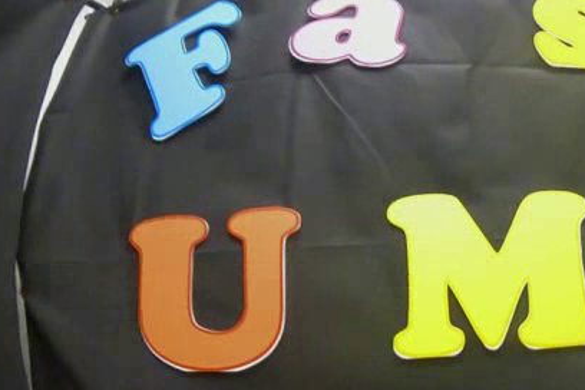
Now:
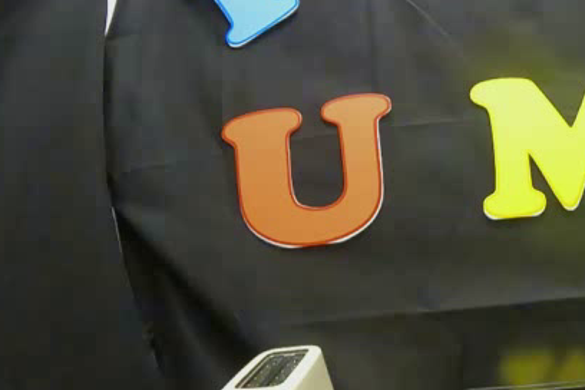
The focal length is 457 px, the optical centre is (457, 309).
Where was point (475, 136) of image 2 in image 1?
[389, 263]
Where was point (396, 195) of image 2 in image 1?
[299, 325]
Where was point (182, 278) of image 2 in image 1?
[80, 384]
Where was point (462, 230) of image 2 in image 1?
[369, 368]
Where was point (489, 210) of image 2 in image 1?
[400, 348]
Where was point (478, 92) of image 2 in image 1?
[396, 211]
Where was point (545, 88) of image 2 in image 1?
[471, 206]
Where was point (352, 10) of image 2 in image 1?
[275, 109]
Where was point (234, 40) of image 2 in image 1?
[157, 133]
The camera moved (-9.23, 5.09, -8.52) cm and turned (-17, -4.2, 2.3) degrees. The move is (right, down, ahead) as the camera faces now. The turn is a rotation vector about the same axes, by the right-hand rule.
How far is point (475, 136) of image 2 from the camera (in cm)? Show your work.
Match in image 1: (389, 263)
Lens distortion: too large to triangulate
Depth by eye ~ 70.6 cm
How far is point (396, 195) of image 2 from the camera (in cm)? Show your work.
Match in image 1: (299, 325)
Lens distortion: too large to triangulate
Depth by eye ~ 72.6 cm
